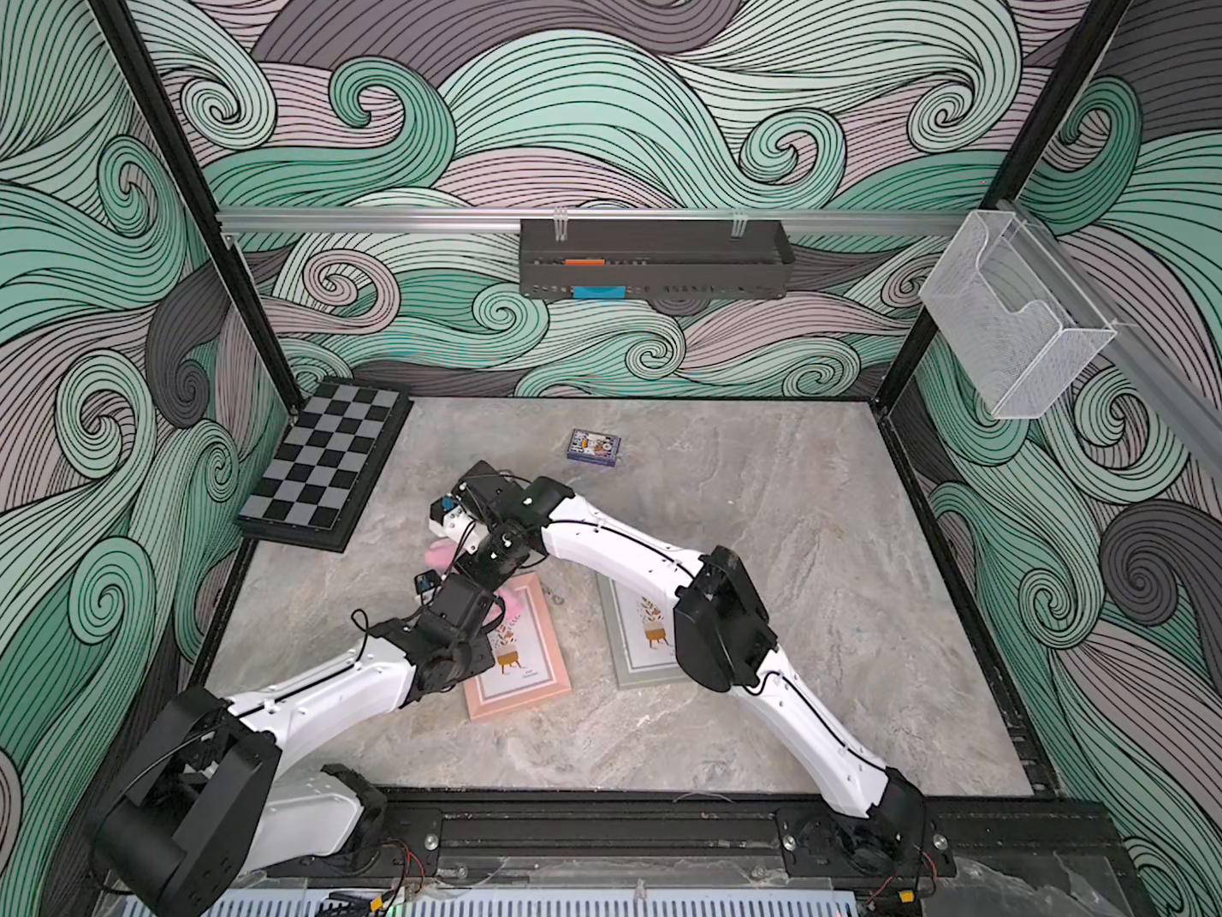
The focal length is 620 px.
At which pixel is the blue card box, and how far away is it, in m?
(585, 447), 1.140 m
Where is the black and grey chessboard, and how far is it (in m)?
(313, 492), 1.046 m
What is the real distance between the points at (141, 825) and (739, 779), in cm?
66.1
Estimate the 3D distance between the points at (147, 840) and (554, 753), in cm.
50.5
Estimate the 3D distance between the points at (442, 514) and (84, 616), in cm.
43.1
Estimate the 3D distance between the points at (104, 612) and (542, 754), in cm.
57.5
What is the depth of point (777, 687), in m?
0.633
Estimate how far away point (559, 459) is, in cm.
115.5
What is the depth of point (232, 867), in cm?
44.0
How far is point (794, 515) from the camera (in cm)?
106.9
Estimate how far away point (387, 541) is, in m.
1.031
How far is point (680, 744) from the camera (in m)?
0.827
